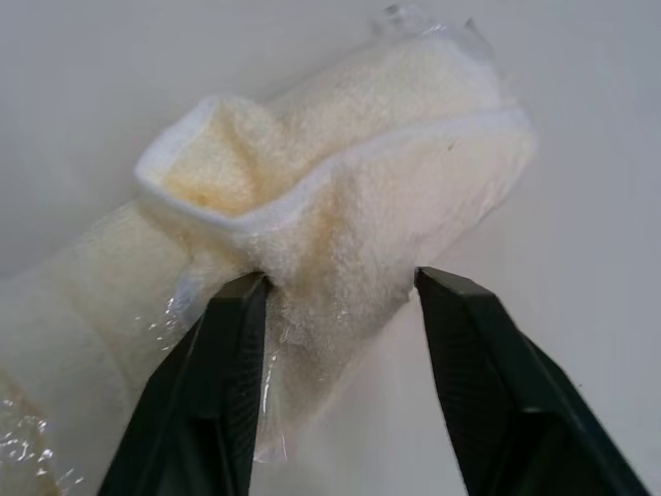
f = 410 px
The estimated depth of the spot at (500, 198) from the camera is 12.3 centimeters.
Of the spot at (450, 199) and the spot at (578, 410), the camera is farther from the spot at (450, 199).
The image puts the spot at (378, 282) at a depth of 9.2 centimeters.
